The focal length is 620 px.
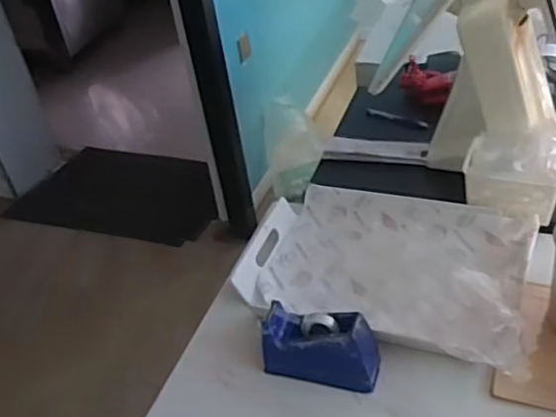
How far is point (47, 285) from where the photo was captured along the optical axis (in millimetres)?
2222

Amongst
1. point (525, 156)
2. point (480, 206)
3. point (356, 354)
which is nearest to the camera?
point (356, 354)

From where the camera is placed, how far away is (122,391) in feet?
7.352

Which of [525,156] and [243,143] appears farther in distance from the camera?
[243,143]

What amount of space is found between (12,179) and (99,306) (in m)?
0.597

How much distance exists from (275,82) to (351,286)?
1.583m

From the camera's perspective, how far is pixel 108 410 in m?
2.200

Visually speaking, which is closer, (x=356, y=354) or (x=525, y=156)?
(x=356, y=354)

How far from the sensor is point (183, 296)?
237.1 centimetres

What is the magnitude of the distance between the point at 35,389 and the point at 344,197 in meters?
1.614

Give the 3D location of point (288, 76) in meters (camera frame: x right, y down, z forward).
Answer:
(0.043, -0.518, 2.444)

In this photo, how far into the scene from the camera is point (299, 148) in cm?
260.1

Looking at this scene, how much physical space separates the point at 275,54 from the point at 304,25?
0.841 ft

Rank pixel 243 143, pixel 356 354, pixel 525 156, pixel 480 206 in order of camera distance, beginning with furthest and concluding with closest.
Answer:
pixel 243 143 → pixel 480 206 → pixel 525 156 → pixel 356 354

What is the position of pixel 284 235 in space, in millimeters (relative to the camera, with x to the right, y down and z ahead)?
(11, 42, 960)

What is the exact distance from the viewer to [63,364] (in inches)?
86.75

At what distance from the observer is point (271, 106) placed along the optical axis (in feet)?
7.636

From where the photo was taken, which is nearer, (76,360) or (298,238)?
(298,238)

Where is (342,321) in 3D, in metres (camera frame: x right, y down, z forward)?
(0.076, 0.134, 0.732)

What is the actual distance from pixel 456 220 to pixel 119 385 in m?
1.673

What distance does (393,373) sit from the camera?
2.480 ft

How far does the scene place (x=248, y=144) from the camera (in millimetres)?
2233

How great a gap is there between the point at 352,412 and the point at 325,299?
17.6 cm
